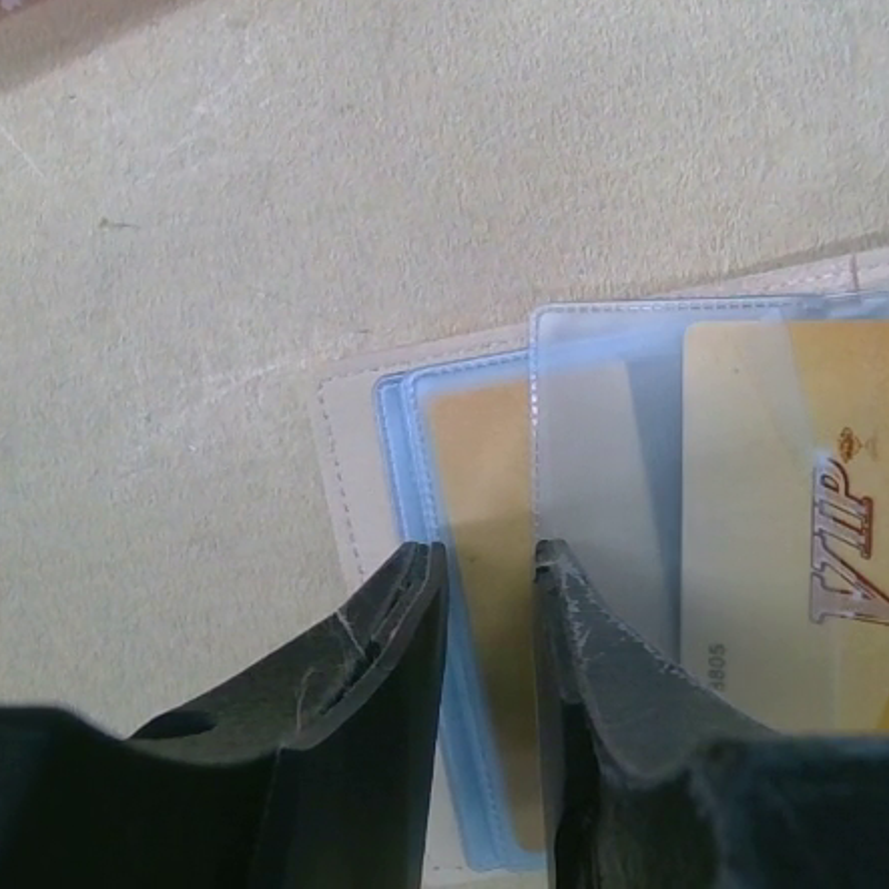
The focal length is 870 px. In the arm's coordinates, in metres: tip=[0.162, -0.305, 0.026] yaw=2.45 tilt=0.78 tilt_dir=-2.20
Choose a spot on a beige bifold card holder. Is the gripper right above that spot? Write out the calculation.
Beige bifold card holder: at (599, 428)
Where the gripper would land: (489, 557)
Error right in the picture ≈ 0.019 m
Error up in the picture ≈ 0.022 m
Picture right, in the arm's axes = (cos(yaw), sin(yaw)) = (cos(2.45), sin(2.45)) = (-0.770, 0.638)
Picture up, in the arm's axes = (-sin(yaw), cos(yaw)) = (-0.638, -0.770)
Move = error right × picture right + error up × picture up = 0.019 × (-0.770, 0.638) + 0.022 × (-0.638, -0.770) = (-0.029, -0.005) m
New position = tip + move = (0.162, -0.305) + (-0.029, -0.005) = (0.133, -0.310) m
Distance to move = √((-0.029)² + (-0.005)²) = 0.029 m
Lined up (within 0.02 m)? 0.029 ≥ 0.02, so no
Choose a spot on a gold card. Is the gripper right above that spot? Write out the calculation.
Gold card: at (853, 476)
Where the gripper would land: (489, 557)
Error right in the picture ≈ 0.059 m
Error up in the picture ≈ 0.016 m
Picture right, in the arm's axes = (cos(yaw), sin(yaw)) = (cos(2.45), sin(2.45)) = (-0.770, 0.638)
Picture up, in the arm's axes = (-sin(yaw), cos(yaw)) = (-0.638, -0.770)
Move = error right × picture right + error up × picture up = 0.059 × (-0.770, 0.638) + 0.016 × (-0.638, -0.770) = (-0.056, 0.025) m
New position = tip + move = (0.162, -0.305) + (-0.056, 0.025) = (0.106, -0.280) m
Distance to move = √((-0.056)² + 0.025²) = 0.061 m
Lined up (within 0.02 m)? 0.061 ≥ 0.02, so no
